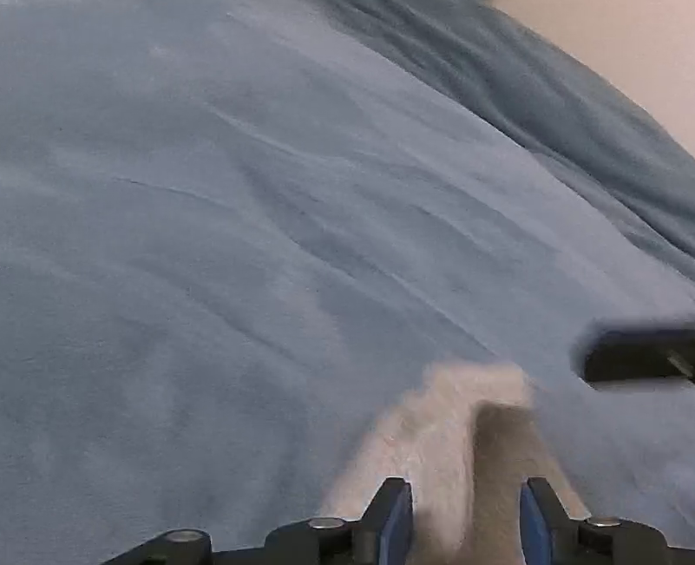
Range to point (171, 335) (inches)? Approximately 11.3 inches.
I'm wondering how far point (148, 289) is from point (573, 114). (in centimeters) The distance is about 97.4 centimeters.
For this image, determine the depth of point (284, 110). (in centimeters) 47.7 centimeters, roughly.
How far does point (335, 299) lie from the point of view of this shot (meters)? Approximately 0.348 meters.
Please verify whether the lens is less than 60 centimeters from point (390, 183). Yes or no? Yes.
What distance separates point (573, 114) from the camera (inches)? Somewhere near 42.7 inches.
